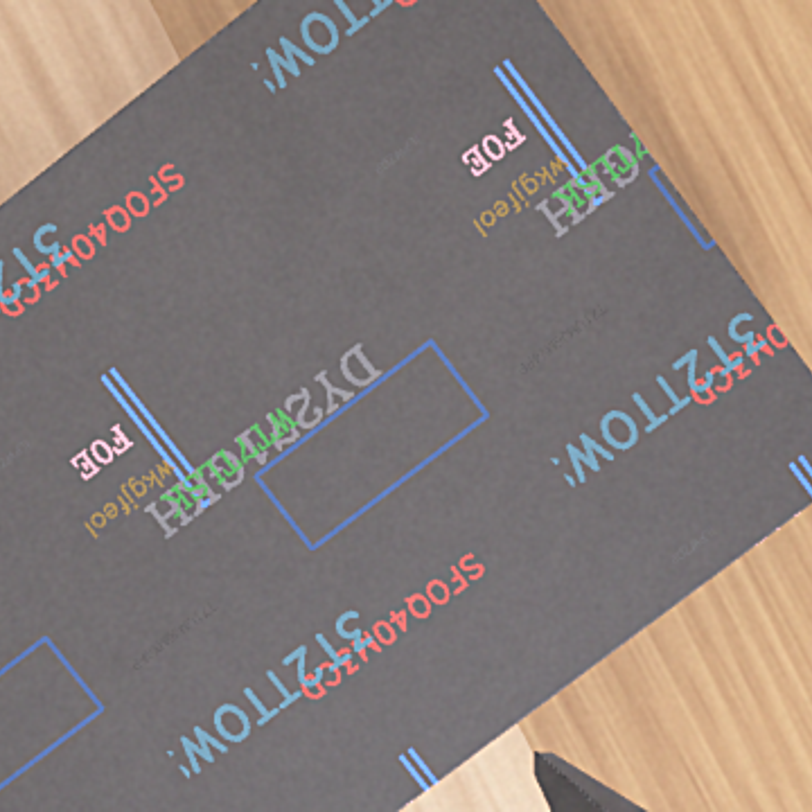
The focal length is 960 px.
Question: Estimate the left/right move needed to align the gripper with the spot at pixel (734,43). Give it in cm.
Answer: right by 11.1cm

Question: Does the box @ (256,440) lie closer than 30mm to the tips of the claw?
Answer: nope

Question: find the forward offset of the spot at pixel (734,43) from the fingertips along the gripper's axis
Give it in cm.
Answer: 5.9cm

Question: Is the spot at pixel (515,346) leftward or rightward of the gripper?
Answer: right

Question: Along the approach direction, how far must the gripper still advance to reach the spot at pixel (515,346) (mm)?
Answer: 39mm

